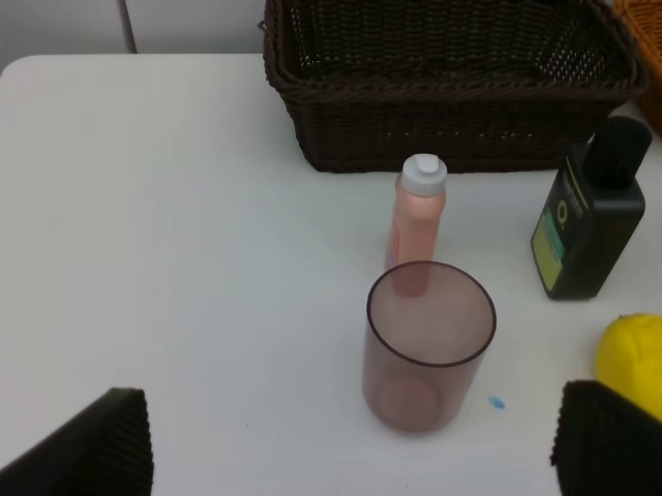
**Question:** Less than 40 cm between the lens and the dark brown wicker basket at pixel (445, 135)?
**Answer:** No

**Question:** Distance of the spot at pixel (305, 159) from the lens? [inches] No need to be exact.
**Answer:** 23 in

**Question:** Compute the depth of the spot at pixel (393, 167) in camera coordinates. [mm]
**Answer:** 562 mm

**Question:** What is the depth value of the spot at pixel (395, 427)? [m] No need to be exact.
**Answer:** 0.40 m

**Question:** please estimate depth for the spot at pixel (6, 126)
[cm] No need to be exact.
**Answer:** 59 cm

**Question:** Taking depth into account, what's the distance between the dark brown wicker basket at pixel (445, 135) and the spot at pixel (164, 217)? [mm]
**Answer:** 244 mm

